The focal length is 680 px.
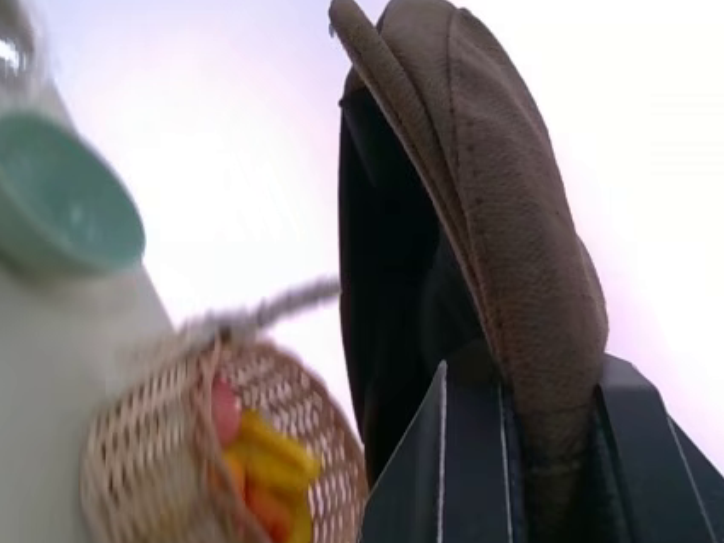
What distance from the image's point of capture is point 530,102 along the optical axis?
9.8 cm

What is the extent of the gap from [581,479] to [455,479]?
1.6 centimetres

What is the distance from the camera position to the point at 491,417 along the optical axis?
0.216 feet

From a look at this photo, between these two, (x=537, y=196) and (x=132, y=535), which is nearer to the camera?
(x=537, y=196)

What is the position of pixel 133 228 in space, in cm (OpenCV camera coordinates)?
(-17.5, -3.2, 54.1)

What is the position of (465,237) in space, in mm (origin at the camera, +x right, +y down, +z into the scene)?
(12, -4, 79)

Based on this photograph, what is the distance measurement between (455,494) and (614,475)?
0.016m

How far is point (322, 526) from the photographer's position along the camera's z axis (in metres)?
0.462

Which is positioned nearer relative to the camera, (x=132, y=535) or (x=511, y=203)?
(x=511, y=203)

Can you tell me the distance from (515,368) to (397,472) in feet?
0.057

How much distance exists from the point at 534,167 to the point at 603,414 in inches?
1.23

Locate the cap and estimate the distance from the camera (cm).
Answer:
(474, 203), 7.8 cm

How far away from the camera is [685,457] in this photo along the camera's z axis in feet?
0.201

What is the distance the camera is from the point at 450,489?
60 mm

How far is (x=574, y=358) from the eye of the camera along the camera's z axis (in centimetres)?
7.0

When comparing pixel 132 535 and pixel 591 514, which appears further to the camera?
pixel 132 535

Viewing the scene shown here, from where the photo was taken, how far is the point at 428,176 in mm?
84

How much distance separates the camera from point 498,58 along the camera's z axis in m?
0.100
